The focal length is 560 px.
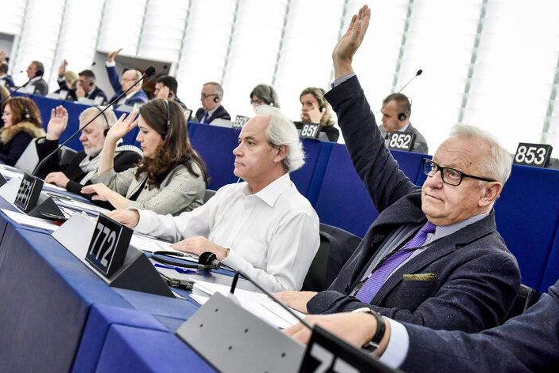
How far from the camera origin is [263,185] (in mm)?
2156

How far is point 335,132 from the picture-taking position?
451 cm

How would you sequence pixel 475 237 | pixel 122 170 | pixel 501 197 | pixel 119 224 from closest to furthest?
pixel 119 224 → pixel 475 237 → pixel 501 197 → pixel 122 170

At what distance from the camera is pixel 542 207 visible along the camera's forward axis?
82.1 inches

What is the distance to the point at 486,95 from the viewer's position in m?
5.90

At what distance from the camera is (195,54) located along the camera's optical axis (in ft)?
28.8

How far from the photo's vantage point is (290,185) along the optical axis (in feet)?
6.93

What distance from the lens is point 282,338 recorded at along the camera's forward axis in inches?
25.3

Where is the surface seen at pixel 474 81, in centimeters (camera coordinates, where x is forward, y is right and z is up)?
(599, 208, 113)

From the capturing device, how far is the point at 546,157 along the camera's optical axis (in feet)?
7.90

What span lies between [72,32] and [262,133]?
9.26 metres

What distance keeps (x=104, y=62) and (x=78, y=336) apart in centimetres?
982

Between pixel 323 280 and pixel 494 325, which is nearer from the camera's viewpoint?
pixel 494 325

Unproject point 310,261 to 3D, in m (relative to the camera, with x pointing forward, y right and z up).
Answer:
(1.89, 0.10, -0.26)

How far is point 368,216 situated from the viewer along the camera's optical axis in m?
2.65

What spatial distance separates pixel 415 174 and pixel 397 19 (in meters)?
4.77

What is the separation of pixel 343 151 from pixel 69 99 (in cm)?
467

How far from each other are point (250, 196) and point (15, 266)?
3.19 feet

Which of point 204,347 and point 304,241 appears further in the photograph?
point 304,241

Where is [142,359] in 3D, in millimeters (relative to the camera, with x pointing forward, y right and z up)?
(665, -163, -206)

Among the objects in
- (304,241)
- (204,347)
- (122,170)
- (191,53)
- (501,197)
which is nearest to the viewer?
(204,347)

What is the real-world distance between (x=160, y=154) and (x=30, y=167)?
71.0 inches

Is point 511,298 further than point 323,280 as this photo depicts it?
No
